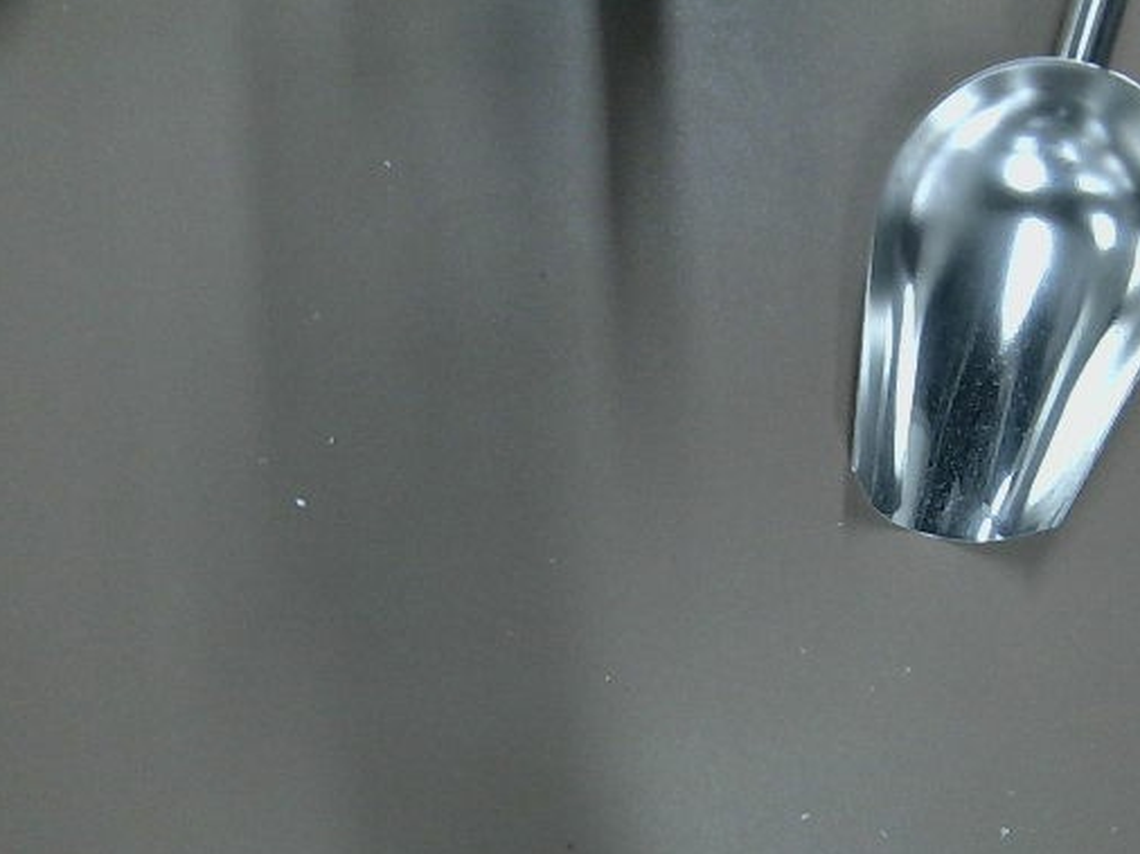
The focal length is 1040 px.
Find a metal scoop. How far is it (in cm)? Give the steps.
Pixel: (1028, 296)
Opposite edges: (891, 522), (1115, 73)
Size in pixels = √((1115 - 891)² + (522 - 73)²) = 502 px
Physical size ≈ 15.0 cm
Depth = focal length · physical size / size in pixels = 1040 · 15.0 / 502 = 31.1 cm
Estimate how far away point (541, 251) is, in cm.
35.1
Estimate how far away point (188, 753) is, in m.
0.350
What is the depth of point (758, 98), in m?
0.351
